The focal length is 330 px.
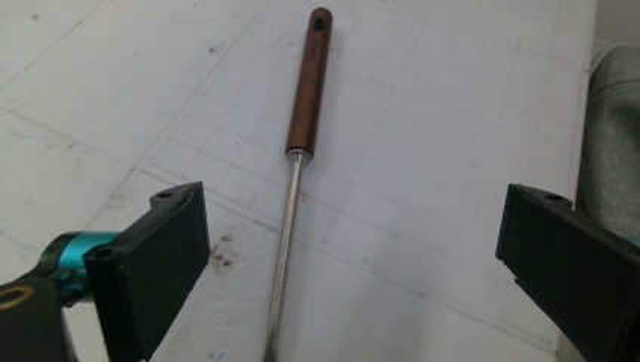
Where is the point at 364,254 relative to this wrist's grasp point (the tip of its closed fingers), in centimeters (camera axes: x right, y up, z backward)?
(1.4, -3.1, -6.0)

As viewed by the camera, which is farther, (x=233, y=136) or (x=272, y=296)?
(x=233, y=136)

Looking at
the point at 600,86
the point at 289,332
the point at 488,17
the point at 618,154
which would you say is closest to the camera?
the point at 289,332

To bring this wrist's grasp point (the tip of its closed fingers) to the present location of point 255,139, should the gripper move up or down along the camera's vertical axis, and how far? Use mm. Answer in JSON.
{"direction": "up", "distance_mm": 34}

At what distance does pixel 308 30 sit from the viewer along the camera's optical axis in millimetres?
235

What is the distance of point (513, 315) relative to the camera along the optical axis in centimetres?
15.9

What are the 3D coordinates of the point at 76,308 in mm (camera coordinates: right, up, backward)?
(-122, -64, -162)

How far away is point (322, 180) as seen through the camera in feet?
0.636

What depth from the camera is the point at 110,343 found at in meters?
0.063

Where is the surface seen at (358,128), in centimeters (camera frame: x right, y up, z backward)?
(2.5, 3.4, -21.1)

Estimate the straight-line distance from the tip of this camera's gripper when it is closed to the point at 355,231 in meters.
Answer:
0.070

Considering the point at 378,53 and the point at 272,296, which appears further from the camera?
the point at 378,53

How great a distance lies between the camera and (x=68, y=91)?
0.744ft

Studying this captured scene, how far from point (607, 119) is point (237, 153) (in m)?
0.243

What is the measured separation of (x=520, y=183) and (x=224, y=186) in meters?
0.174

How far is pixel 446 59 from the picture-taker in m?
0.239

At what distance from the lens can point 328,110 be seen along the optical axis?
218 millimetres

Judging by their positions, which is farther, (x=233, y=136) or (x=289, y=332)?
(x=233, y=136)

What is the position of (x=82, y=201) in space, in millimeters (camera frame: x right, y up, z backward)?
(-138, -12, -188)

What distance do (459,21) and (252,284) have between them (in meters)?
0.247

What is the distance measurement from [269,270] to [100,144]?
0.452ft

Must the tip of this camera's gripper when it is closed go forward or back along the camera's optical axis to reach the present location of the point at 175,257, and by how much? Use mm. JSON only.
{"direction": "back", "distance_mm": 35}

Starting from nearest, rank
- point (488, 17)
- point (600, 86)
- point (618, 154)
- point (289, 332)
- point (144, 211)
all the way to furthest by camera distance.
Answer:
1. point (289, 332)
2. point (144, 211)
3. point (618, 154)
4. point (600, 86)
5. point (488, 17)

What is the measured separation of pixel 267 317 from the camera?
16.0 cm

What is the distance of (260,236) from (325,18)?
164 millimetres

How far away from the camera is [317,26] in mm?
237

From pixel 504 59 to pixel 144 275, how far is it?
26.6 centimetres
